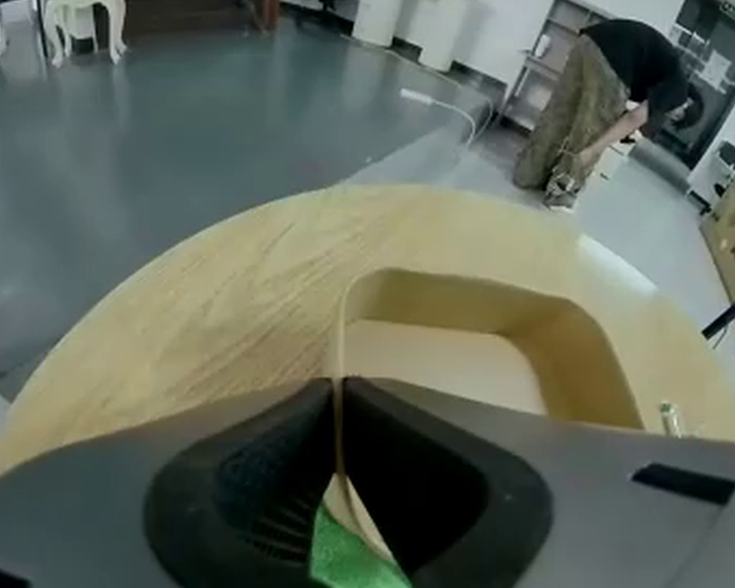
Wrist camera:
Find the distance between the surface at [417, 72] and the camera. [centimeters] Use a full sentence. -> The z-distance from the camera to the surface at [417, 72] is 223.3 cm.
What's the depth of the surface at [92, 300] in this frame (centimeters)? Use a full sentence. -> Seen from the camera, the surface at [92, 300] lies at a depth of 52.4 cm.
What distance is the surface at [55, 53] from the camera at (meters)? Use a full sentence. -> Looking through the camera, the surface at [55, 53] is about 1.004 m away.
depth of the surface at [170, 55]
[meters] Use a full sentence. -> The camera is separated from the surface at [170, 55] by 1.362 m.
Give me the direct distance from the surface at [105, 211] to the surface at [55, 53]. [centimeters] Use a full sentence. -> The direct distance between the surface at [105, 211] and the surface at [55, 53] works out to 155.3 cm.
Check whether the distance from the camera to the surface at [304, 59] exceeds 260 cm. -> no
